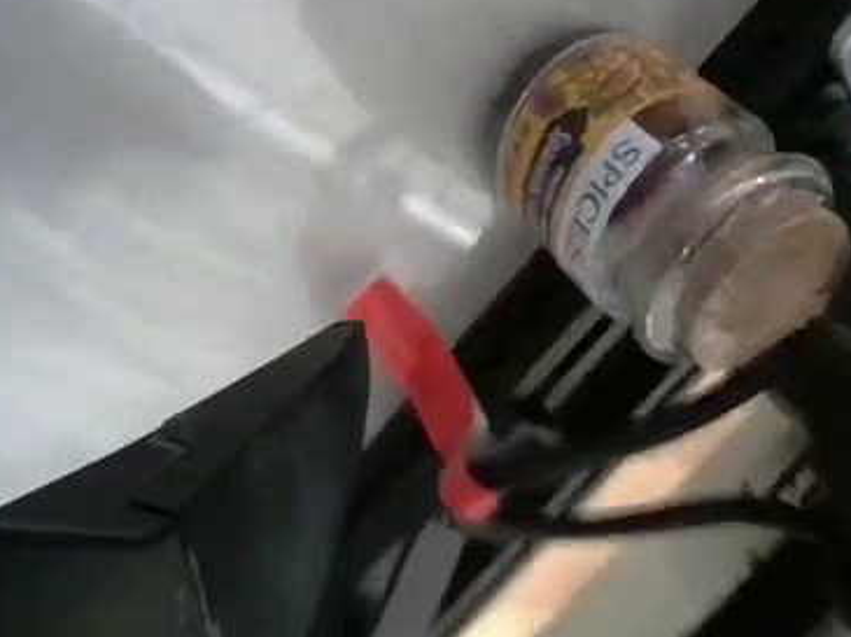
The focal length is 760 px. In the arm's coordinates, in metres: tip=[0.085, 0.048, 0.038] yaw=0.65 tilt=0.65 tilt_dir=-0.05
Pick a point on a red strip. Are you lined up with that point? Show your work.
Red strip: at (420, 388)
Spot straight below the gripper: (455, 175)
Offset right in the image ~ -0.020 m
Offset up in the image ~ -0.024 m
Image right, in the arm's axes = (cos(yaw), sin(yaw)) = (cos(0.65), sin(0.65)) = (0.796, 0.605)
Image up, in the arm's axes = (-sin(yaw), cos(yaw)) = (-0.605, 0.796)
Move = offset right * image right + offset up * image up = -0.020 * (0.796, 0.605) + (-0.024) * (-0.605, 0.796) = (-0.001, -0.031) m
Target = tip + move = (0.085, 0.048) + (-0.001, -0.031) = (0.084, 0.017) m
Distance to move = sqrt((-0.001)**2 + (-0.031)**2) = 0.031 m
Lined up (within 0.02 m)? 0.031 >= 0.02, so no
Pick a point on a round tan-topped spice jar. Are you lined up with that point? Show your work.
Round tan-topped spice jar: at (663, 192)
Spot straight below the gripper: (455, 175)
Offset right in the image ~ 0.016 m
Offset up in the image ~ 0.016 m, after correcting for the viewing angle (in raw pixels, the point is below the landing spot)
Image right, in the arm's axes = (cos(yaw), sin(yaw)) = (cos(0.65), sin(0.65)) = (0.796, 0.605)
Image up, in the arm's axes = (-sin(yaw), cos(yaw)) = (-0.605, 0.796)
Move = offset right * image right + offset up * image up = 0.016 * (0.796, 0.605) + 0.016 * (-0.605, 0.796) = (0.003, 0.022) m
Target = tip + move = (0.085, 0.048) + (0.003, 0.022) = (0.088, 0.070) m
Distance to move = sqrt(0.003**2 + 0.022**2) = 0.022 m
Lined up (within 0.02 m)? 0.022 >= 0.02, so no
